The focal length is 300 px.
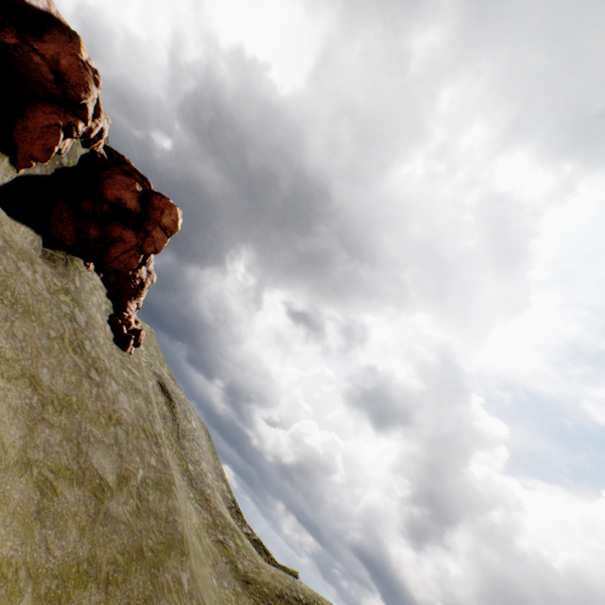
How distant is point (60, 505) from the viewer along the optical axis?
416 inches

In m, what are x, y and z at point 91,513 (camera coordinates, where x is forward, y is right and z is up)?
(11.76, -8.21, -8.21)

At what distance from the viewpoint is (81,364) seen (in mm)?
15523

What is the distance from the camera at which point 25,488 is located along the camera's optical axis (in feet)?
30.6

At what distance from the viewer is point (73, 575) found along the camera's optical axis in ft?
32.2

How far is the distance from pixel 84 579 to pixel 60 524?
203 centimetres

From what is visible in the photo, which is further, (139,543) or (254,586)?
(254,586)

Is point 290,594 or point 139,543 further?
point 290,594

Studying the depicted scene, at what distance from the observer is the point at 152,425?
20.3m

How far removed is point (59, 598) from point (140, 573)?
459 centimetres

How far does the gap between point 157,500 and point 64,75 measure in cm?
2226

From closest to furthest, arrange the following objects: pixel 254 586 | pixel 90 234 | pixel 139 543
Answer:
pixel 139 543, pixel 90 234, pixel 254 586

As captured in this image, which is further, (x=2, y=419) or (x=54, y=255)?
(x=54, y=255)

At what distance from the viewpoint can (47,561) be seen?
29.8 feet

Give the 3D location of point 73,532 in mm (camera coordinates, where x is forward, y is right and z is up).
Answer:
(10570, -8010, -8043)

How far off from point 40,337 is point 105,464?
21.2 feet

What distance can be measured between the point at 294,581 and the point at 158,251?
3731 cm

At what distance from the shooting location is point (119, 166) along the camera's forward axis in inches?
951

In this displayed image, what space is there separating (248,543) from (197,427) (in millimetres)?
18328

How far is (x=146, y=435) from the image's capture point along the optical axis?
61.9 feet

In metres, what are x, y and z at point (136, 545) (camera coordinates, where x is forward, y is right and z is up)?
(13.28, -7.28, -10.69)

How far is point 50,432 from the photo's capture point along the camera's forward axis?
38.0 ft

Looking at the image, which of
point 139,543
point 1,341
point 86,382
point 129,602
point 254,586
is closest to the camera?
point 1,341
